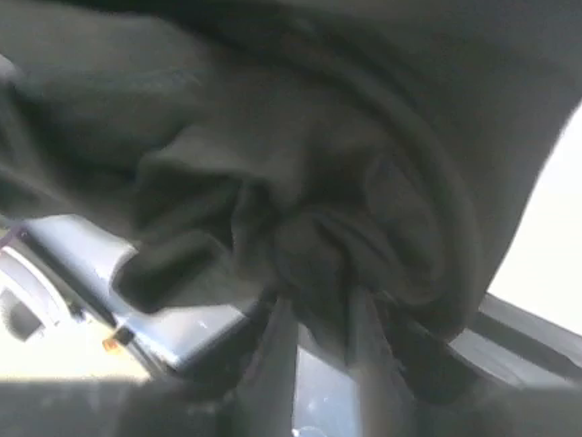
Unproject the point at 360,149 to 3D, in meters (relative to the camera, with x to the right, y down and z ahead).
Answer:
(0.022, -0.021, 0.161)

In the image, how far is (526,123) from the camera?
0.467 feet

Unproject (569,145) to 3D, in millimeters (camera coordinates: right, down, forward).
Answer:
(75, -20, 136)

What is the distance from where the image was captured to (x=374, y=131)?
0.158 m

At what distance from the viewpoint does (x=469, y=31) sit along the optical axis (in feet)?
0.440

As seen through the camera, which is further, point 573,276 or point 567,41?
point 573,276

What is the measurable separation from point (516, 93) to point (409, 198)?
4.4 cm

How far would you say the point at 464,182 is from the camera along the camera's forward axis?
0.512 feet

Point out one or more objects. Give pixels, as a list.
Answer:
- black t-shirt [323,217]

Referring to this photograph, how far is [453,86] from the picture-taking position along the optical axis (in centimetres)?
14.4

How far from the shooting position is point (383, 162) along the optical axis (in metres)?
0.161

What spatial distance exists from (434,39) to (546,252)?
0.263ft

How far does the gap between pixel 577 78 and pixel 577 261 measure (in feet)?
0.205

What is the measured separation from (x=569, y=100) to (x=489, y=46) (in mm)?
26

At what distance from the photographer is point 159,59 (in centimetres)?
16.8

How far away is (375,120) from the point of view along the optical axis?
157 mm
